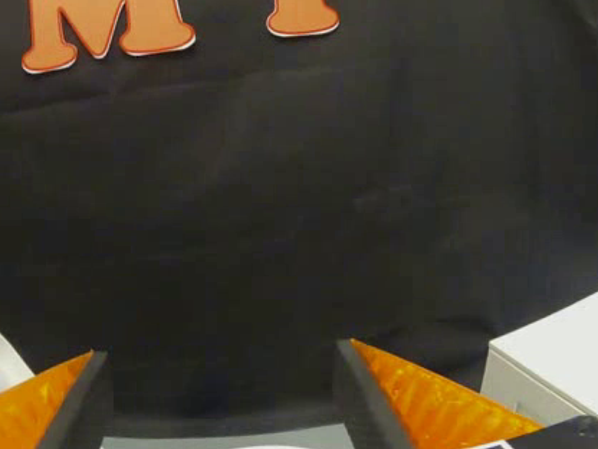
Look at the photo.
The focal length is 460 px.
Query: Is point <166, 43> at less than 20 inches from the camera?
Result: no
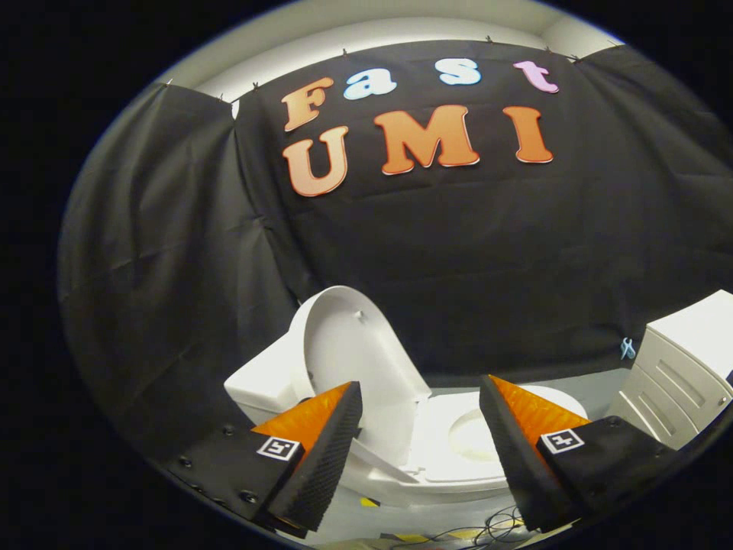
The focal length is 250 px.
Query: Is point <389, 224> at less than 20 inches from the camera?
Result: no
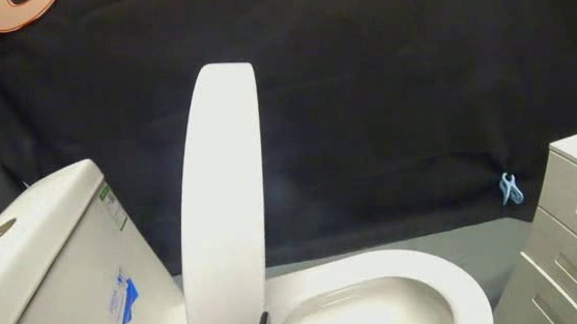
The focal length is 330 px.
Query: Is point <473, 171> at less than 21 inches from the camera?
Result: no
